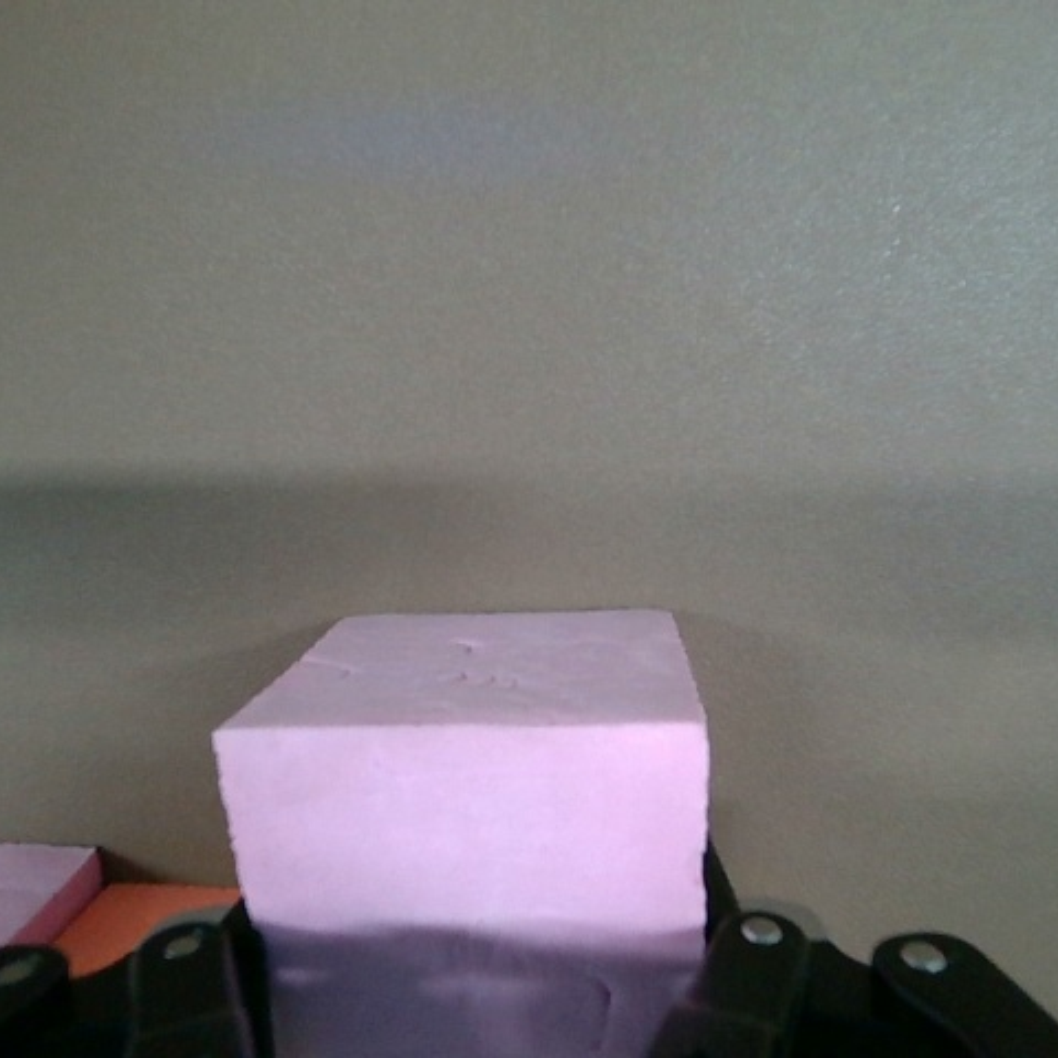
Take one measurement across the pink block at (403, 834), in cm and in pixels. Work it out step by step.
Real size ≈ 6.1 cm
Opposite edges: (232, 834), (706, 834)
Size in pixels = 706 - 232 = 474 px
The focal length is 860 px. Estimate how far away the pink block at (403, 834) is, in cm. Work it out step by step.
Distance from the camera = focal length * real size / size in pixels = 860 * 6.1 / 474 = 11.1 cm
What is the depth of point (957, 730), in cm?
16.8
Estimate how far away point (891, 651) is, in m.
0.166
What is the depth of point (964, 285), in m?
0.155
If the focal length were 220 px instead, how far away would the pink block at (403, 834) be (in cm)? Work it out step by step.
Distance from the camera = focal length * real size / size in pixels = 220 * 6.1 / 474 = 2.8 cm
